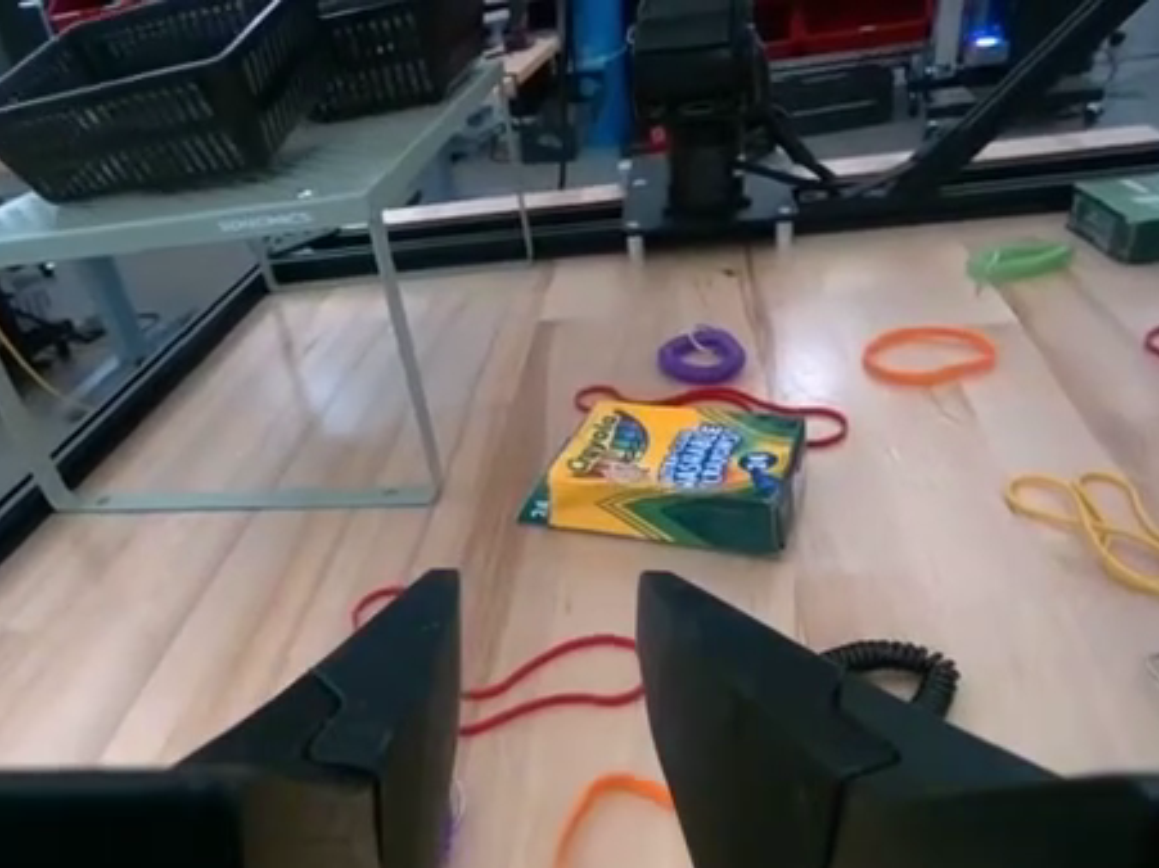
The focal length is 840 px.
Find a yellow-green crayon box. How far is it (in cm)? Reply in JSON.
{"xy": [679, 476], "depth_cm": 35.0}
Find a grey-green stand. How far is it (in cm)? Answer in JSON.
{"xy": [353, 163], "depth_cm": 37.0}
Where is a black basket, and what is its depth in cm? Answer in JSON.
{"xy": [158, 101], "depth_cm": 34.4}
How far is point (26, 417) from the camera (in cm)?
44.7
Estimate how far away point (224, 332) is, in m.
0.645
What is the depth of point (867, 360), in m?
0.445
